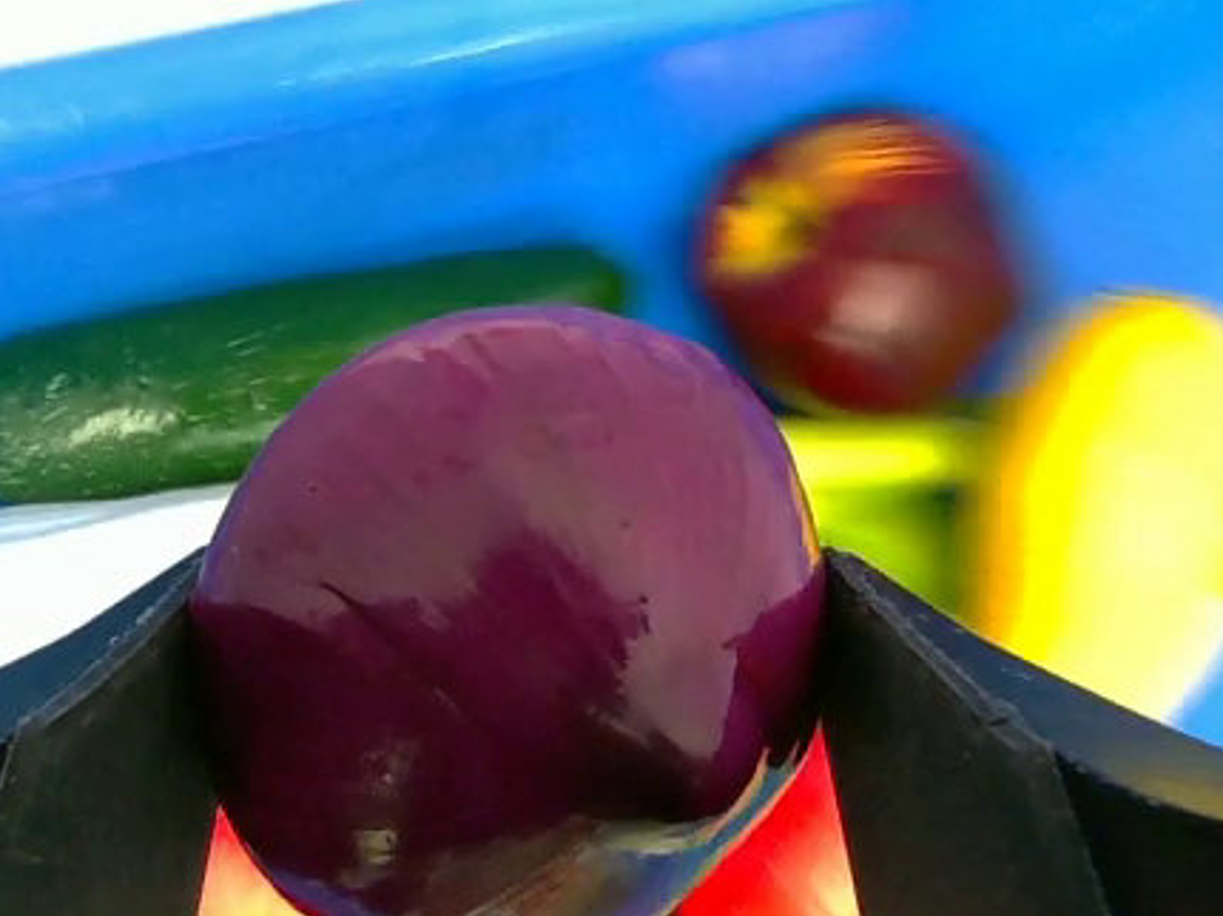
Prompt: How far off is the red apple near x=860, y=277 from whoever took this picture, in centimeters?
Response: Estimated at 25.2 centimeters.

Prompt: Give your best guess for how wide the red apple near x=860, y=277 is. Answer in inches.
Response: My estimate is 2.8 inches.

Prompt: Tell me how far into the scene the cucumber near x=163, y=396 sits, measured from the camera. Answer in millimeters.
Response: Close to 247 millimeters.

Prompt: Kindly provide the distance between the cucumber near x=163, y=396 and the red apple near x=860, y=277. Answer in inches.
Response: About 6.3 inches.

